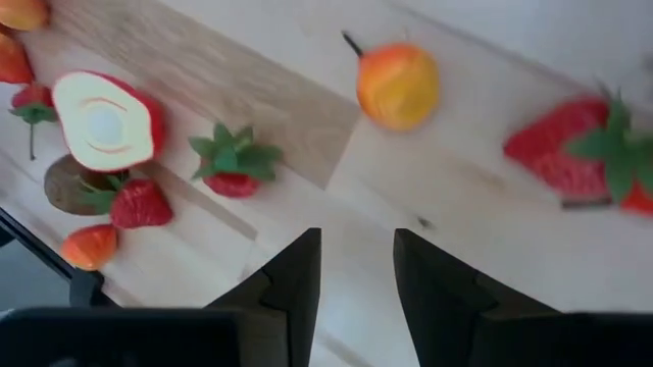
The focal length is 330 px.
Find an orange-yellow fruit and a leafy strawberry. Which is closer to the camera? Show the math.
Orange-yellow fruit: pixel (398, 75), depth ≈ 11.6 cm
Leafy strawberry: pixel (135, 204), depth ≈ 19.8 cm
Compare the depths: 11.6 < 19.8
Closer to the camera: orange-yellow fruit
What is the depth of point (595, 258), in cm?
12.9
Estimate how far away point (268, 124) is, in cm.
17.2
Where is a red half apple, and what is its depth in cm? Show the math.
Pixel: (109, 116)
Edge pixels: (98, 74), (127, 168)
Size in the image = √((127 - 98)² + (168 - 74)²) = 98 px
Real size ≈ 5.2 cm
Distance from the camera = focal length · real size / size in the image = 330 · 5.2 / 98 = 17.5 cm
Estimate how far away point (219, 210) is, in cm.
20.1
